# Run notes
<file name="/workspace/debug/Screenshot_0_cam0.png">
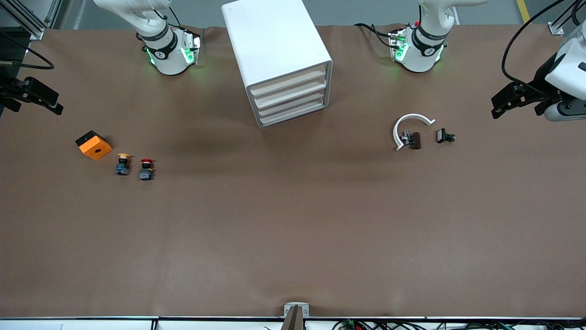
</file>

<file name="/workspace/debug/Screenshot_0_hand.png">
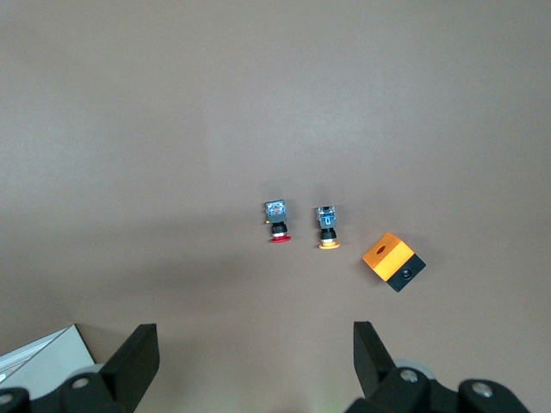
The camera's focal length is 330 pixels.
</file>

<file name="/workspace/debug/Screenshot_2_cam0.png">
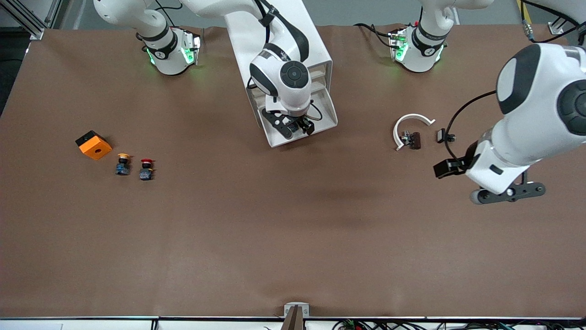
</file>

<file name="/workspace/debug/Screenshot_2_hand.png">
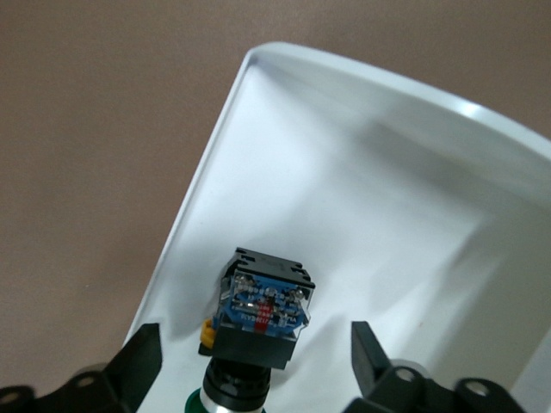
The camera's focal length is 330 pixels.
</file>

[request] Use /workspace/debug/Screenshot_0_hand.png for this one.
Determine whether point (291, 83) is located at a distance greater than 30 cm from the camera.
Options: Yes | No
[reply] Yes
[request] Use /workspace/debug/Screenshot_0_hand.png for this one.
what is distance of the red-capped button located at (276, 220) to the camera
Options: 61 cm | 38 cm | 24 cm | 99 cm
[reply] 61 cm
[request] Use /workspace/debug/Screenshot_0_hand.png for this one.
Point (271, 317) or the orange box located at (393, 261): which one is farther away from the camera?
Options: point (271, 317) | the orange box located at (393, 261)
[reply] point (271, 317)
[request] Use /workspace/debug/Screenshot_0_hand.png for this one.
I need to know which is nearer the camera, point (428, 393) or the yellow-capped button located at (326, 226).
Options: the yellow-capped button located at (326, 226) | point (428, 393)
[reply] point (428, 393)
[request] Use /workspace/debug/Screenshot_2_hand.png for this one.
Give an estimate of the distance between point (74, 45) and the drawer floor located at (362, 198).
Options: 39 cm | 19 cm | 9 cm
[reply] 19 cm
